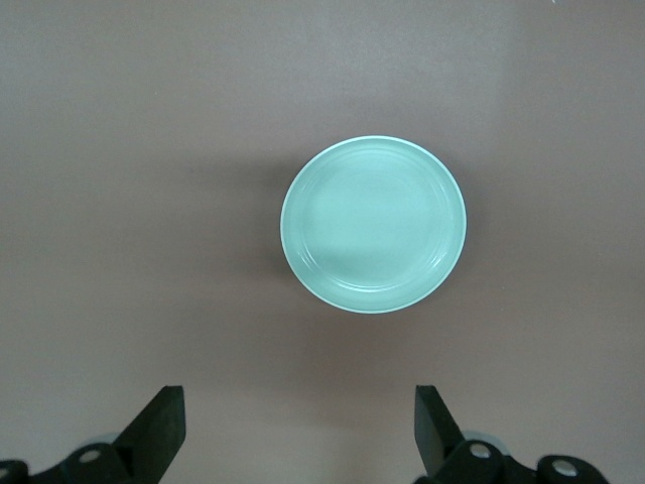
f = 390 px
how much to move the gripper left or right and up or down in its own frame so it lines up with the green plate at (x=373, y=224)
right: 6 centimeters, up: 6 centimeters
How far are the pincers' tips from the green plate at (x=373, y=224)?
29 centimeters
